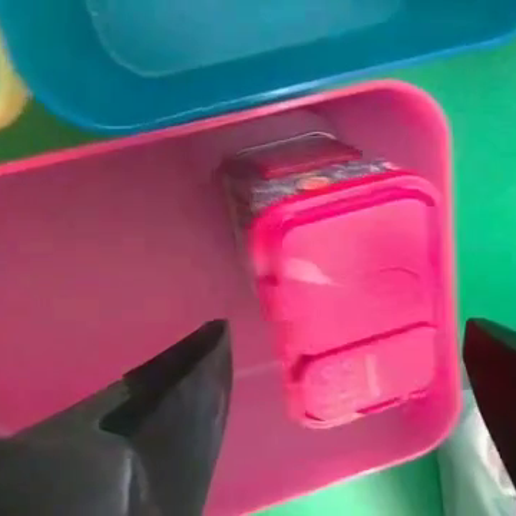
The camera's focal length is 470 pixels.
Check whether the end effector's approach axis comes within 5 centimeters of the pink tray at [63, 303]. no
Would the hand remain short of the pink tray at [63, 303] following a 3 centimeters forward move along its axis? yes
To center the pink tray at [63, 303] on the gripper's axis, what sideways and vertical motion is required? left: 10.6 centimeters and down: 2.1 centimeters
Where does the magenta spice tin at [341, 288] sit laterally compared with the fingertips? left: 0.4 centimeters
